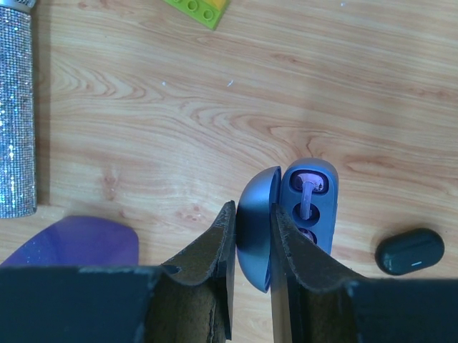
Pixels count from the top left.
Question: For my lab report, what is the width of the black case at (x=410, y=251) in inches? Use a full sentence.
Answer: The width across the black case at (x=410, y=251) works out to 1.5in.

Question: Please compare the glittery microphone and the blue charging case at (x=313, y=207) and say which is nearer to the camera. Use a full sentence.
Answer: Of the two, the glittery microphone and the blue charging case at (x=313, y=207), the one nearest the camera is the blue charging case.

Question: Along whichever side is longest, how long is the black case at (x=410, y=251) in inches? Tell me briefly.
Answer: The estimated length of the black case at (x=410, y=251) is 2.6in.

